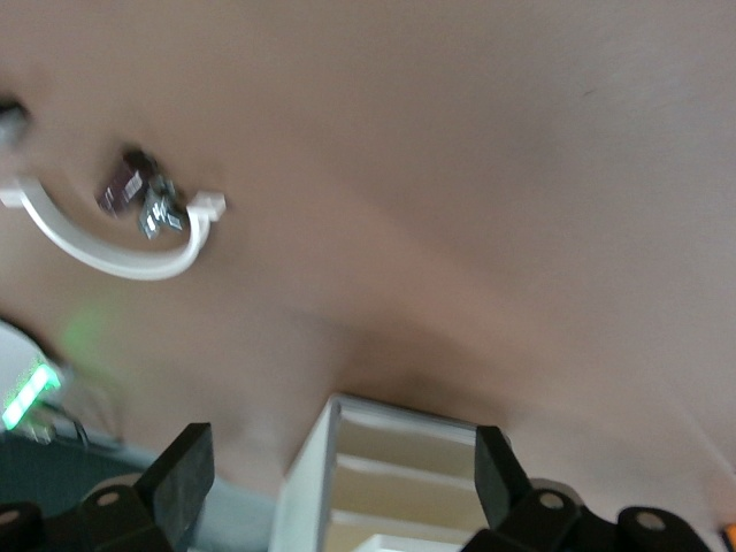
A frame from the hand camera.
- Compute the left/right, up/down and forward/back components of the move to the white curved plastic clip, in the hand frame. Use a full sentence.
- In the tool frame, the white curved plastic clip is offset from the fingertips by 230 mm left, 53 mm up and 292 mm forward.
